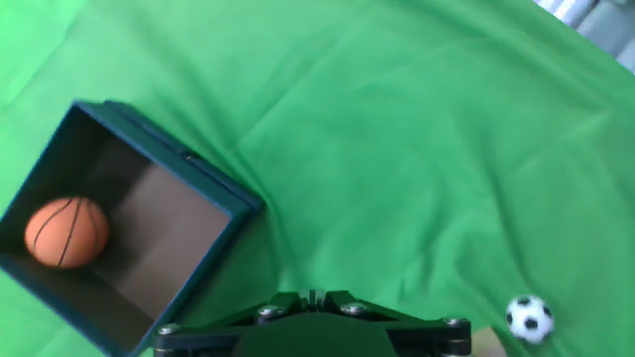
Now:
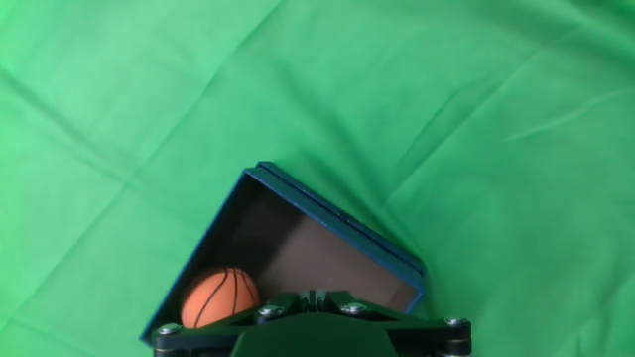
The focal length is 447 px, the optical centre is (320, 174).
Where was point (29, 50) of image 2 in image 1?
out of view
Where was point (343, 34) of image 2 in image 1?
out of view
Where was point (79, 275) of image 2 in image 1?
out of view
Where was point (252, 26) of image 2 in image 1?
out of view
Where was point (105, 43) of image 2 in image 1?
out of view
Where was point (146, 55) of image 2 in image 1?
out of view
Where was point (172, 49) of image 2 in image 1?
out of view
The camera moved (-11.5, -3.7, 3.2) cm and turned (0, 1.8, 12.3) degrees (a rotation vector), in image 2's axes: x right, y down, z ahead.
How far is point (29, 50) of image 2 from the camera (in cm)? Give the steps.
In image 1: out of view, so can't triangulate
Estimated depth ≈ 40.5 cm
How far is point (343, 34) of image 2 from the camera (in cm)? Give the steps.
In image 1: out of view, so can't triangulate
Estimated depth ≈ 37.0 cm
